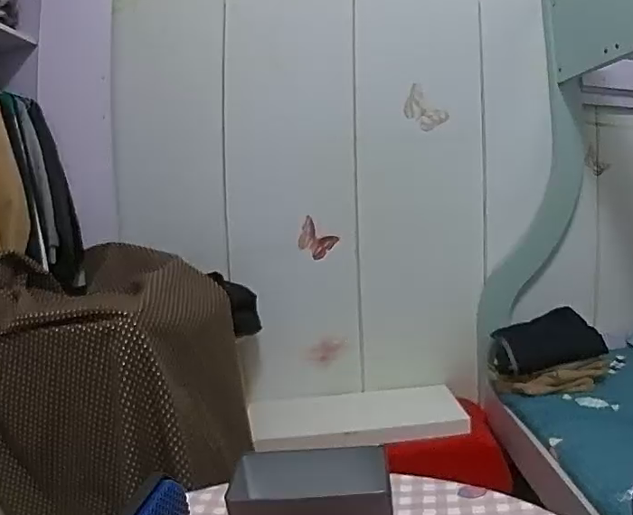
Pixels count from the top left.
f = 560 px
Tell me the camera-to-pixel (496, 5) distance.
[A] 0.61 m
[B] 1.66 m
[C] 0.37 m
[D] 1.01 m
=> B
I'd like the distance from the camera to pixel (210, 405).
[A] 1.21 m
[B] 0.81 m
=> A
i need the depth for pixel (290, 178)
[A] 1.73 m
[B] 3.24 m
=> A
